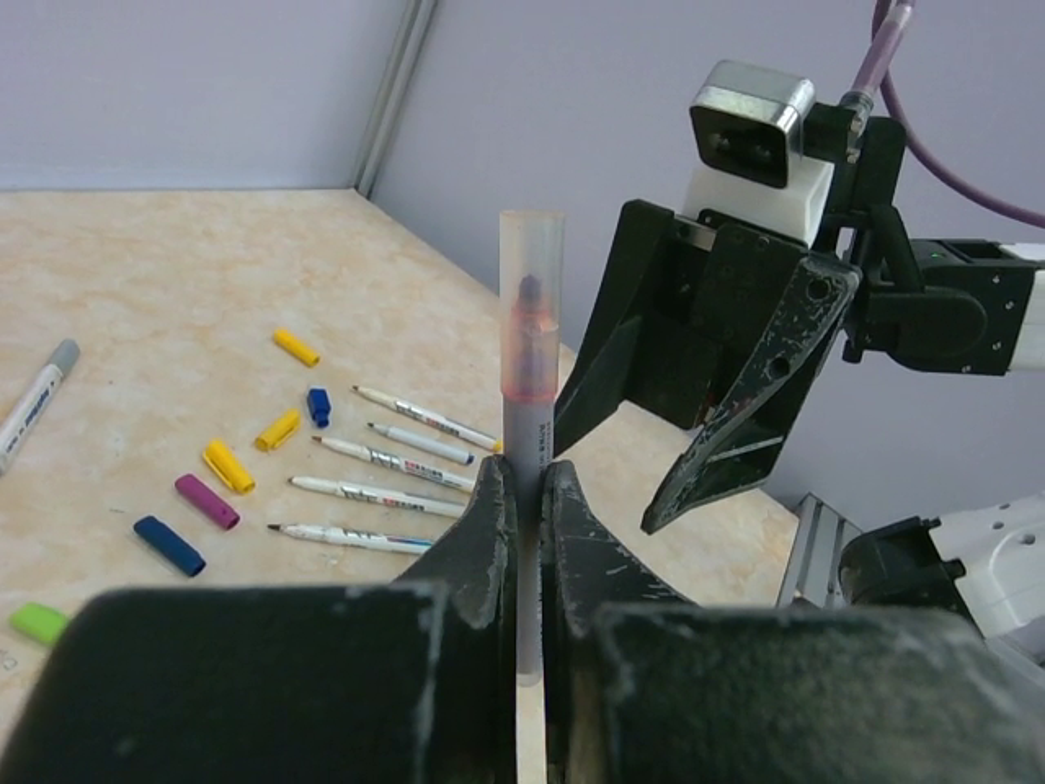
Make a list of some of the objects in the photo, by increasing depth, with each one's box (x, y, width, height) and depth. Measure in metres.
- green pen cap: [10, 603, 59, 42]; 0.281 m
- blue pen cap: [134, 516, 72, 61]; 0.339 m
- white marker: [0, 340, 80, 135]; 0.362 m
- purple pen cap: [175, 474, 65, 57]; 0.370 m
- white marker: [268, 524, 166, 31]; 0.392 m
- yellow pen cap: [202, 439, 53, 54]; 0.398 m
- white marker: [289, 477, 176, 41]; 0.440 m
- yellow pen cap: [255, 408, 45, 43]; 0.448 m
- white marker: [312, 436, 163, 57]; 0.463 m
- blue pen cap: [307, 387, 24, 41]; 0.476 m
- white marker: [367, 423, 108, 43]; 0.504 m
- yellow pen cap: [273, 328, 47, 40]; 0.526 m
- white marker: [353, 385, 148, 67]; 0.533 m

